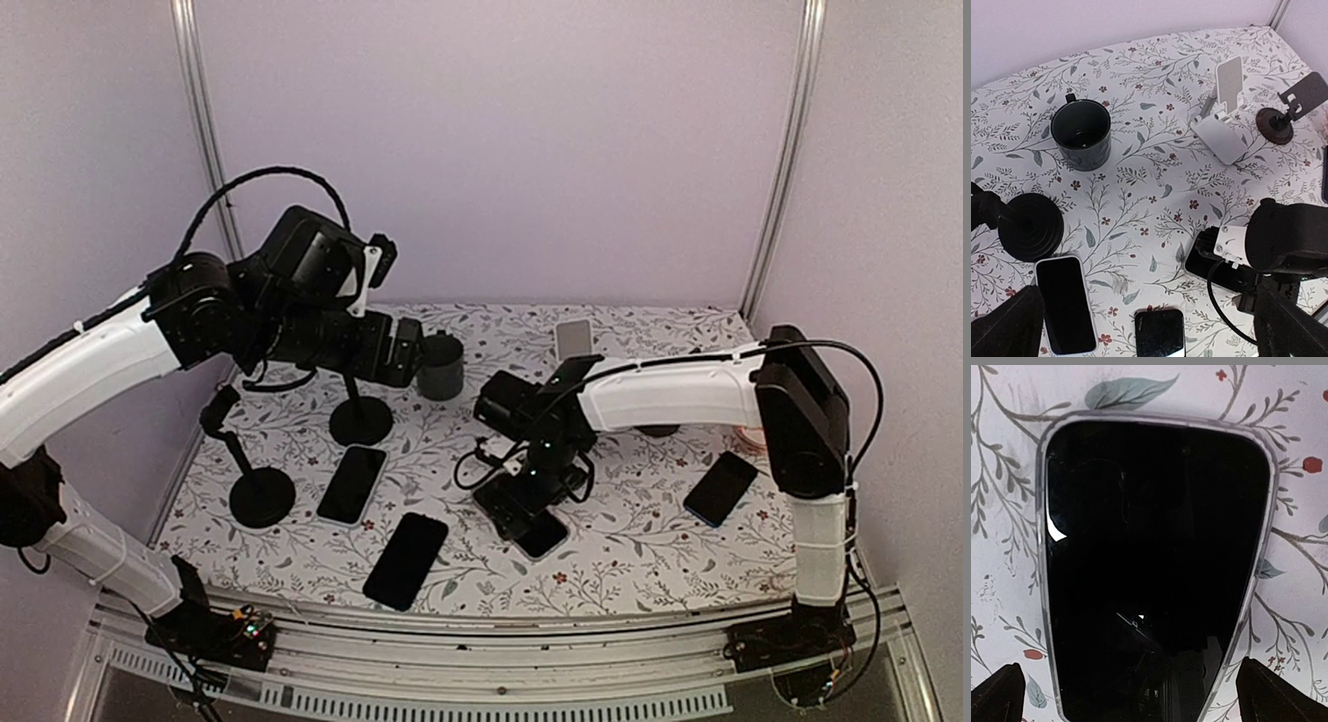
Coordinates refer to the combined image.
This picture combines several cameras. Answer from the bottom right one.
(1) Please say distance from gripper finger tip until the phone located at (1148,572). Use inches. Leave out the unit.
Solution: 1.8
